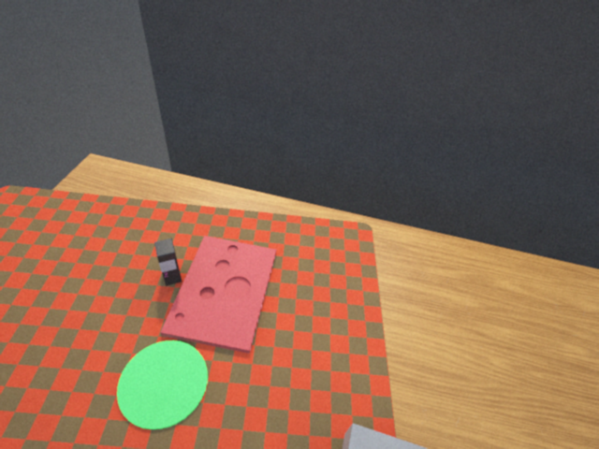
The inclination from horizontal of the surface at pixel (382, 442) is 0°.
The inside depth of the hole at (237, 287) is 4 millimetres.
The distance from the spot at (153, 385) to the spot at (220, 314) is 116 millimetres.
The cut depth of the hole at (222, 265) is 5 millimetres.
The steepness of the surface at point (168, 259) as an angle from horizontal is 89°.
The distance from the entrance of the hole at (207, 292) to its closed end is 7 millimetres.
